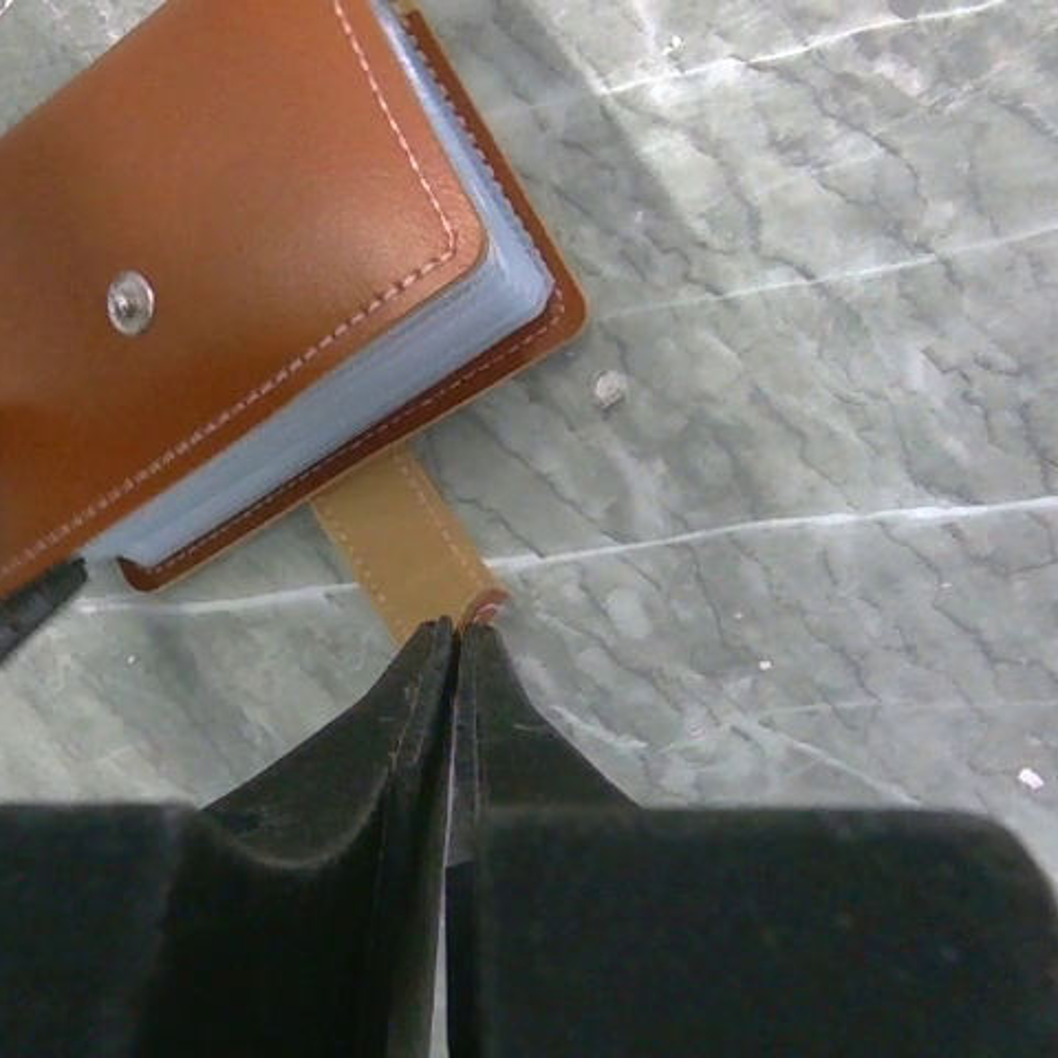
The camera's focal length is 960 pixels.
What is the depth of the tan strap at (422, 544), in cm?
18.1
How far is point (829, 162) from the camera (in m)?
0.15
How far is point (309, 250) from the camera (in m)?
0.13
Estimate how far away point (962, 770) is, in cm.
16.6
